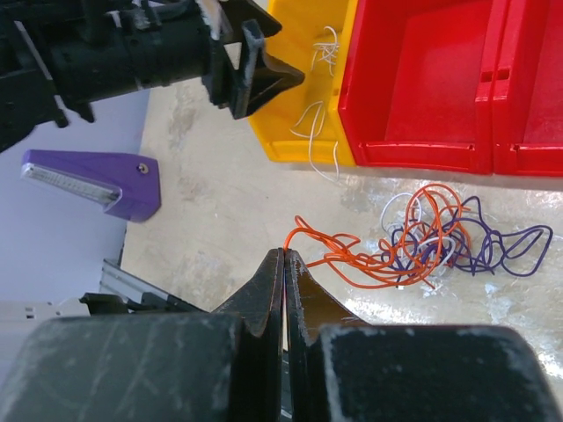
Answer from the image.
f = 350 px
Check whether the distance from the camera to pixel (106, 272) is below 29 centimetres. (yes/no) no
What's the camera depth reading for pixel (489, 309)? roughly 27.9 centimetres
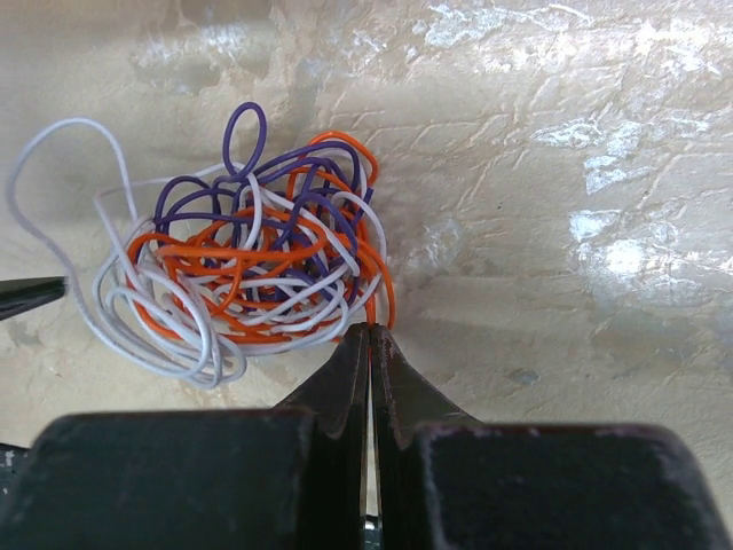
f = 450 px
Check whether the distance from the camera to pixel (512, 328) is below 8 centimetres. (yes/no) no
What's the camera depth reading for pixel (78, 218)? roughly 19.2 centimetres
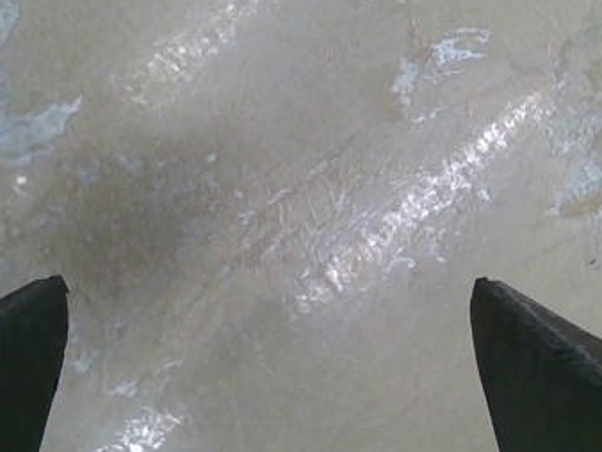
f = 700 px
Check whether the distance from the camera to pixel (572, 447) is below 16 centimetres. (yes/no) yes
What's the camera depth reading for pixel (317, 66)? roughly 25.0 centimetres
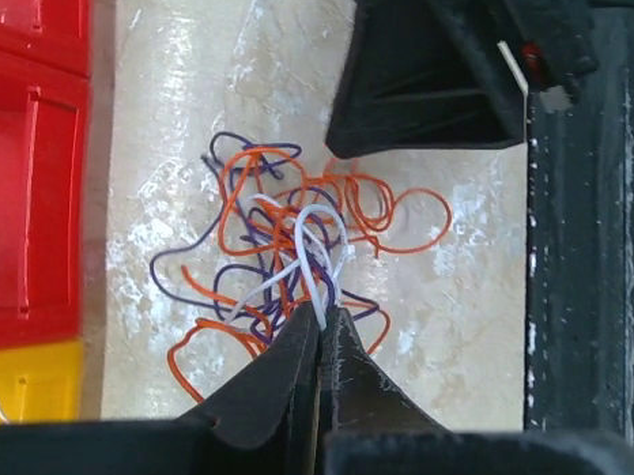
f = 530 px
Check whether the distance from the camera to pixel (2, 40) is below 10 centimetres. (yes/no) no
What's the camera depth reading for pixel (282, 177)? roughly 29.2 centimetres
